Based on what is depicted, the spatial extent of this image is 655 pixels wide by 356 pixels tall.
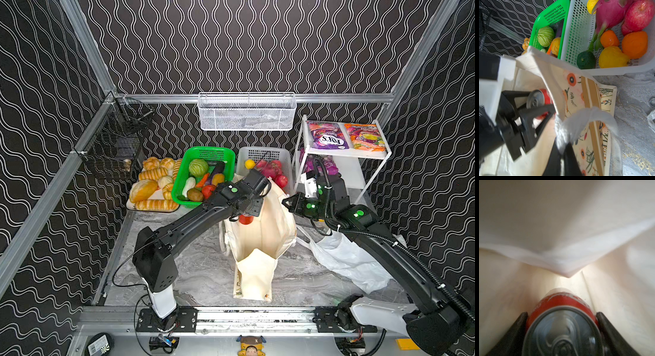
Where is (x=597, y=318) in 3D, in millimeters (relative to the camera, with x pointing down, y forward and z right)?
(43, 92, 27)

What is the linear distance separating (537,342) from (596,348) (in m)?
0.042

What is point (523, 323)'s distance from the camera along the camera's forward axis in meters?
0.084

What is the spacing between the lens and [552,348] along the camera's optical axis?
0.071 m

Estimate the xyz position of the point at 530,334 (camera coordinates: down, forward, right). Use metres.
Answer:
(0.043, 0.070, -0.026)

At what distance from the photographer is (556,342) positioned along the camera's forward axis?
2.79 inches

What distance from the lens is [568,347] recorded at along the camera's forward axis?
0.071m

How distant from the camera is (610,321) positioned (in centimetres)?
17.2

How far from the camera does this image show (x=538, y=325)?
0.070m

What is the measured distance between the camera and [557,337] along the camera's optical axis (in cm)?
7.2

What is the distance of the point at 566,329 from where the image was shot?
0.073 m

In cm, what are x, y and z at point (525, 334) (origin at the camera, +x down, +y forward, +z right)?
(5.0, 8.1, -3.4)

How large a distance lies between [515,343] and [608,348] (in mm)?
74

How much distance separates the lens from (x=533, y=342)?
70mm
